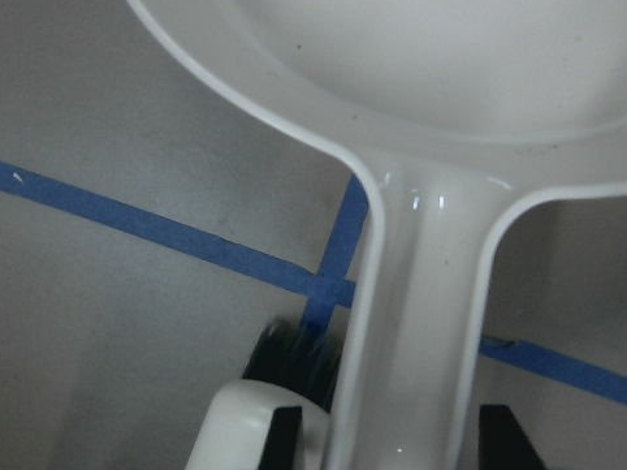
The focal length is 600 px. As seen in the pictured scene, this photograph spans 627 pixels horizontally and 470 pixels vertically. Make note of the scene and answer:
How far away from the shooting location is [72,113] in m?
0.211

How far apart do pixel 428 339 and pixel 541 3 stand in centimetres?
11.8

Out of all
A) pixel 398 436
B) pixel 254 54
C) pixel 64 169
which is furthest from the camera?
pixel 64 169

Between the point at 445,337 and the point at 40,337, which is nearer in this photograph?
the point at 445,337

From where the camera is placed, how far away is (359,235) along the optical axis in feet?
0.676

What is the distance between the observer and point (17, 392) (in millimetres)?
229

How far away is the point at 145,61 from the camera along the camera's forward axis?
0.205 meters

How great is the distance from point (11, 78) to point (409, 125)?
137 millimetres

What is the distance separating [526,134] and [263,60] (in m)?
0.088

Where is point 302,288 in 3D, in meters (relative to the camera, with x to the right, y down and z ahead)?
(-0.004, 0.019, 0.211)

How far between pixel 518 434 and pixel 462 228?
0.159 feet

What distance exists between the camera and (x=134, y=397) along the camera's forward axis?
224 mm

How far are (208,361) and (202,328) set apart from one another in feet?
0.040

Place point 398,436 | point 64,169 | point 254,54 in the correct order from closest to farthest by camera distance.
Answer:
point 398,436 → point 254,54 → point 64,169

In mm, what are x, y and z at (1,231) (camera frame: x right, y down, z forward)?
(-110, -1, 220)

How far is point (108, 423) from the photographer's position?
227 mm

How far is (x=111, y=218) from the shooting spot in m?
0.215

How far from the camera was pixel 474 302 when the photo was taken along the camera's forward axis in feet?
0.464

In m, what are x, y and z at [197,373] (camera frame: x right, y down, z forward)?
(-0.042, 0.049, 0.220)

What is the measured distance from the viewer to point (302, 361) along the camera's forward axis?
21.3cm

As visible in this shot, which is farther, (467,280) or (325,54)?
(325,54)

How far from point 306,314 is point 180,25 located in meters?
0.102

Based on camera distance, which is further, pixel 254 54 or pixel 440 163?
pixel 254 54
